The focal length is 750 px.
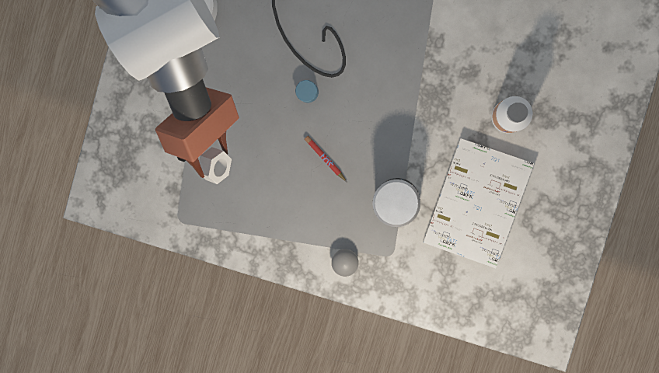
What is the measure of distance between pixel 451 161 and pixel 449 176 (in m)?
0.031

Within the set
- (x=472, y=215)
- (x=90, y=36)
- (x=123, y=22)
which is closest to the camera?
(x=123, y=22)

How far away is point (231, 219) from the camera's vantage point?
1.302m

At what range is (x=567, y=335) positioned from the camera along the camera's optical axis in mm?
1249

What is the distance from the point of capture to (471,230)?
1.240 m

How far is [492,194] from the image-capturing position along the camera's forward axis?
123.4cm

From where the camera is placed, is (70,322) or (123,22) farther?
(70,322)

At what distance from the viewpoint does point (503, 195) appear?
1.232 meters

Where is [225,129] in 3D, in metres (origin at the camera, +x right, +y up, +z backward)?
(-0.128, 0.071, -0.930)

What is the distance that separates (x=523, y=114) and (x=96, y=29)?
50.23 inches

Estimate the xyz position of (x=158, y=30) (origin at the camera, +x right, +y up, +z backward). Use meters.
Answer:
(-0.179, 0.163, -0.786)

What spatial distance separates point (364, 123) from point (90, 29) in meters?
1.035

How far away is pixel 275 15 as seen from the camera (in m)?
1.276

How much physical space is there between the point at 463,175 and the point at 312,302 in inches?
32.17

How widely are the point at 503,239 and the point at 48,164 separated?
4.263 ft

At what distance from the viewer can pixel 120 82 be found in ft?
4.318

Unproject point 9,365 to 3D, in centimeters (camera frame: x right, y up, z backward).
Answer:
(-86.7, -48.5, -203.7)

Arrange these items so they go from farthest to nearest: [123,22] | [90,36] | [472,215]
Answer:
[90,36] > [472,215] > [123,22]

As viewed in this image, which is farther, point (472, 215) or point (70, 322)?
point (70, 322)

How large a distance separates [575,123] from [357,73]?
1.215ft

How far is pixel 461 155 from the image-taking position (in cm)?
123.7

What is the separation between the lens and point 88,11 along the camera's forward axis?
1980 millimetres

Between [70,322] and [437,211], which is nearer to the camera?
[437,211]
